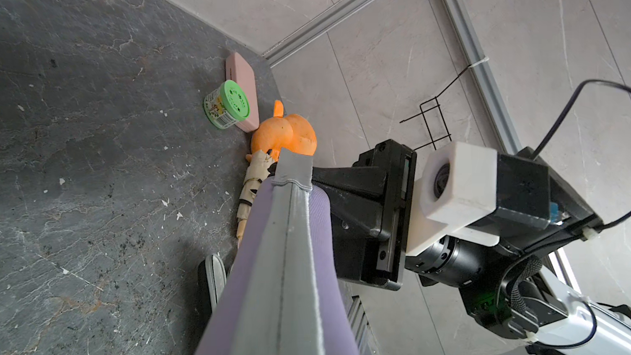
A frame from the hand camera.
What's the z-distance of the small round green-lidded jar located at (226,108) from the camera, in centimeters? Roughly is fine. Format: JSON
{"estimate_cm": 47}
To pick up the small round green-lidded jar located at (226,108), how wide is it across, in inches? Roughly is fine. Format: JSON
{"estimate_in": 3}
